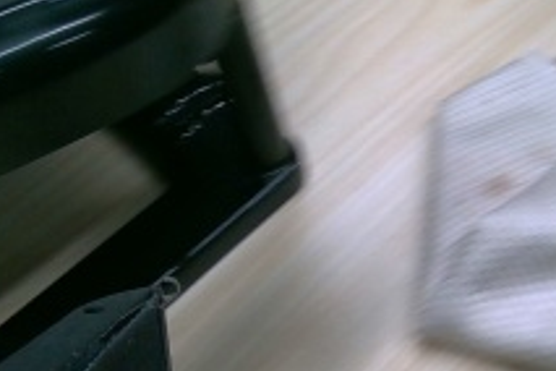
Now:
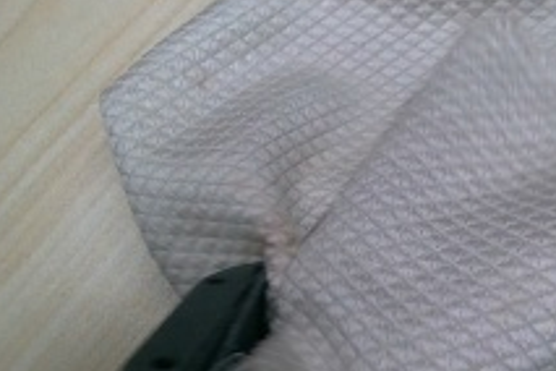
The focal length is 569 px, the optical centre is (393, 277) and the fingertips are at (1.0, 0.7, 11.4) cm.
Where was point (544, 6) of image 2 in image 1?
out of view
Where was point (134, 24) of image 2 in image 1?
[436, 66]
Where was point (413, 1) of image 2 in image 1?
out of view
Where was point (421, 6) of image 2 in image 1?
out of view
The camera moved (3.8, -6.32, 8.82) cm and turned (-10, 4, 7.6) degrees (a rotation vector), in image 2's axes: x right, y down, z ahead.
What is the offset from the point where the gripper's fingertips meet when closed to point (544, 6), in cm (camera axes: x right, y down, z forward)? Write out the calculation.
Same point in image 1: out of view, so can't triangulate
Depth by eye ~ 11.5 cm
Right of the camera = (x - centre x) * depth / focal length = (544 - 393) * 11.5 / 569 = 3.1 cm
Down from the camera = (y - centre y) * depth / focal length = (6 - 277) * 11.5 / 569 = -5.5 cm
From the fingertips = (right, down, depth) - fingertips = (3.1, -5.5, 11.5) - (1.0, 0.7, 11.4) = (2.1, -6.2, 0.1) cm
Between the fingers? no
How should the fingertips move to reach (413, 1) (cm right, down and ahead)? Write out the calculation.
Same point in image 1: out of view, so can't triangulate
Depth by eye ~ 11.1 cm
Right of the camera = (x - centre x) * depth / focal length = (413 - 393) * 11.1 / 569 = 0.4 cm
Down from the camera = (y - centre y) * depth / focal length = (1 - 277) * 11.1 / 569 = -5.4 cm
From the fingertips = (right, down, depth) - fingertips = (0.4, -5.4, 11.1) - (1.0, 0.7, 11.4) = (-0.6, -6.1, -0.3) cm
Between the fingers? no
